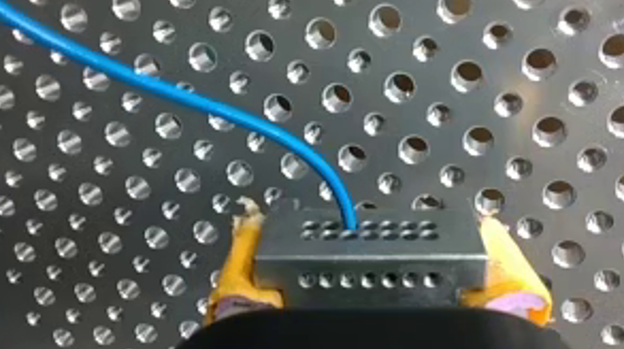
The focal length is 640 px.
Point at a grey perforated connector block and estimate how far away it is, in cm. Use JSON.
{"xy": [401, 262], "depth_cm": 11.1}
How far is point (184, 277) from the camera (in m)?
0.236
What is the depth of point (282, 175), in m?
0.211
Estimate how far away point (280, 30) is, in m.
0.192
